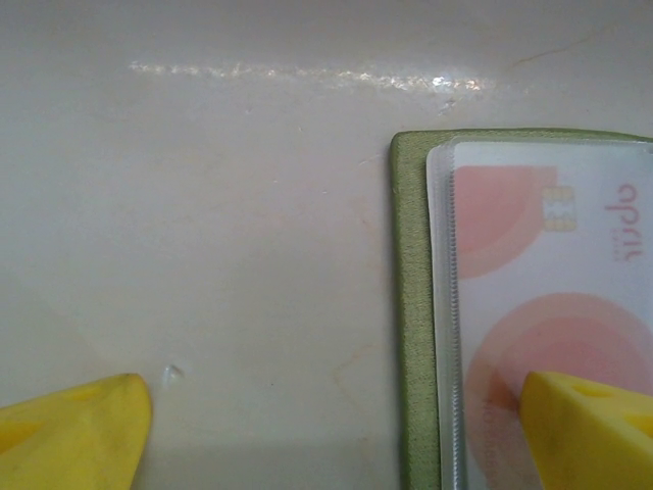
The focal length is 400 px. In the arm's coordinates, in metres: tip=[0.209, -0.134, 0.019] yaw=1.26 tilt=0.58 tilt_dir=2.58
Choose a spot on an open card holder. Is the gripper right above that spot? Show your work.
Open card holder: at (413, 307)
Going straight down, the gripper lands at: (329, 387)
Error right in the picture: about 0.021 m
Error up in the picture: about 0.019 m
Picture right, in the arm's axes = (cos(yaw), sin(yaw)) = (cos(1.26), sin(1.26)) = (0.306, 0.952)
Picture up, in the arm's axes = (-sin(yaw), cos(yaw)) = (-0.952, 0.306)
Move = error right * picture right + error up * picture up = 0.021 * (0.306, 0.952) + 0.019 * (-0.952, 0.306) = (-0.012, 0.026) m
Target = tip + move = (0.209, -0.134) + (-0.012, 0.026) = (0.197, -0.108) m
Distance to move = sqrt((-0.012)^2 + 0.026^2) = 0.029 m
Lined up (within 0.02 m)? 0.029 >= 0.02, so no
